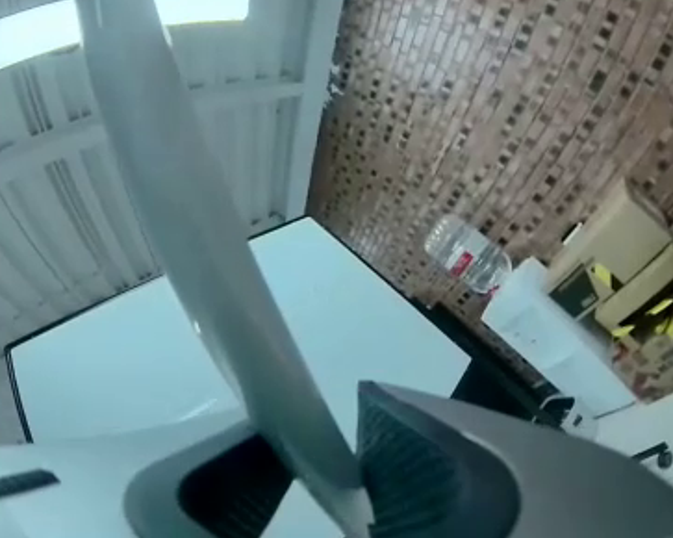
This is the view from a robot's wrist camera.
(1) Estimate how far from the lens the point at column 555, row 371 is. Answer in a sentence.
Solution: Relative to the camera, the point at column 555, row 371 sits at a depth of 1.134 meters.
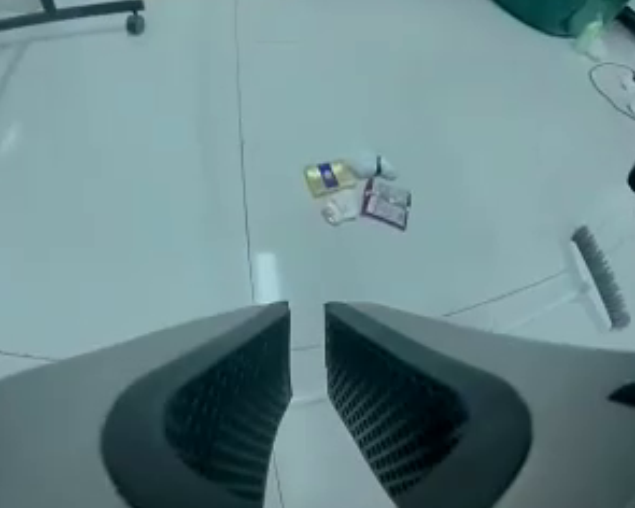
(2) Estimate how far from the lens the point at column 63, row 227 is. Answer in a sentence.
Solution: Relative to the camera, the point at column 63, row 227 sits at a depth of 0.535 meters.
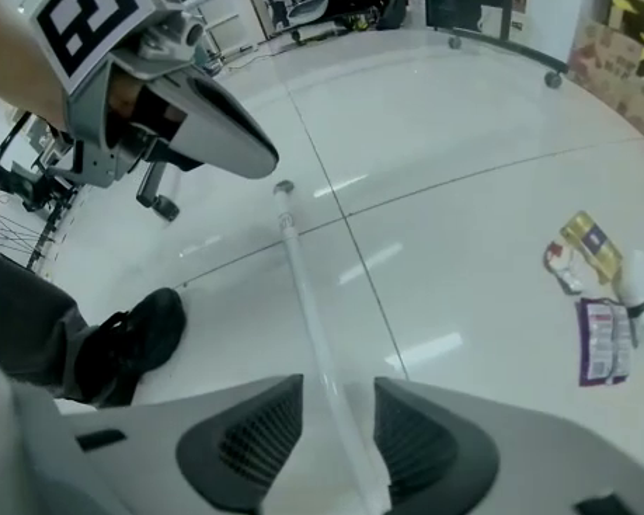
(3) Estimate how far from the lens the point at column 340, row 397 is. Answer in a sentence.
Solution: Relative to the camera, the point at column 340, row 397 sits at a depth of 0.183 meters.
